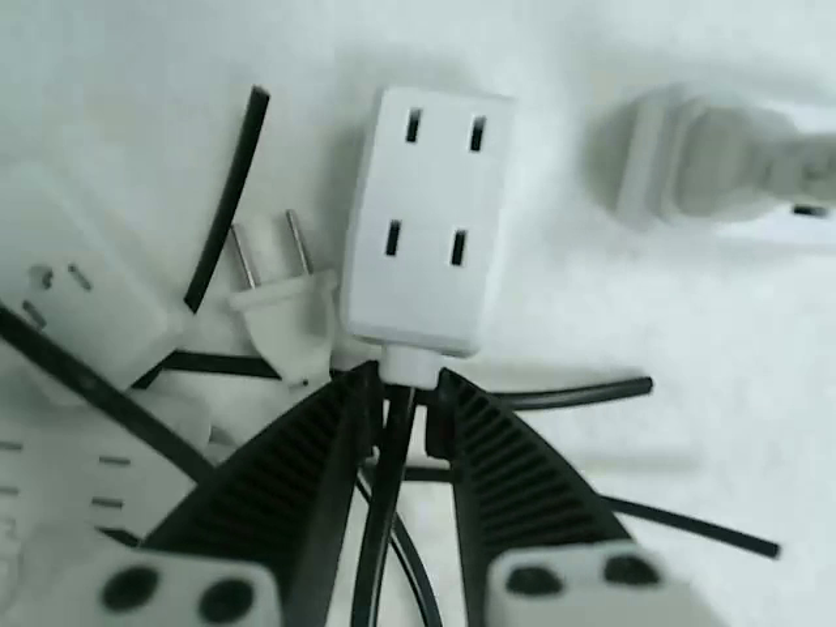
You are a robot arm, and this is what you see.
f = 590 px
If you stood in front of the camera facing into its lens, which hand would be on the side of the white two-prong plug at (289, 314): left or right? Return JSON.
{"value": "right"}
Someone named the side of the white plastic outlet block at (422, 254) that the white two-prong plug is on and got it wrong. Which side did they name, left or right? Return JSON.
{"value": "right"}
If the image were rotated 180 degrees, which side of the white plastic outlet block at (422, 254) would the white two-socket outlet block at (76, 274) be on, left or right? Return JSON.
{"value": "right"}
